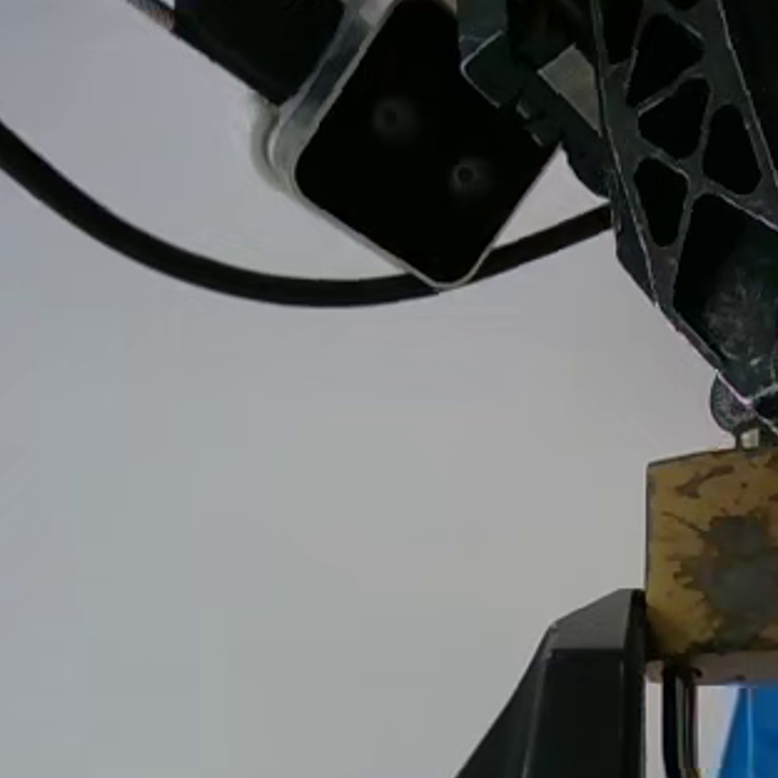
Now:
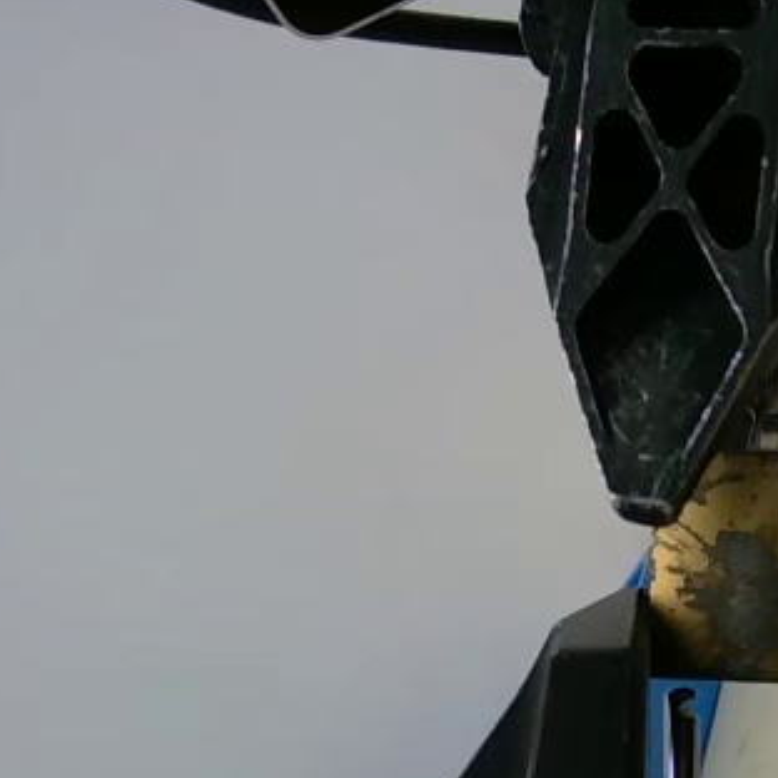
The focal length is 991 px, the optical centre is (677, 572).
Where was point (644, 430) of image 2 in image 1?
moved
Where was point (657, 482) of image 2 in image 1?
moved
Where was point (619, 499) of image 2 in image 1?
moved
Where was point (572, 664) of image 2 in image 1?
on the gripper
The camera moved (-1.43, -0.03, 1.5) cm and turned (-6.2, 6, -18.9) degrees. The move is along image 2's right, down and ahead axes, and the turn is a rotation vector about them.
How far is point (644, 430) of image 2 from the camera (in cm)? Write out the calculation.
In image 1: it moved, so can't triangulate
Estimated depth ≈ 7.8 cm
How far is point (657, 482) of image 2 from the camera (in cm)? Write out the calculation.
In image 1: it moved, so can't triangulate
Estimated depth ≈ 7.8 cm
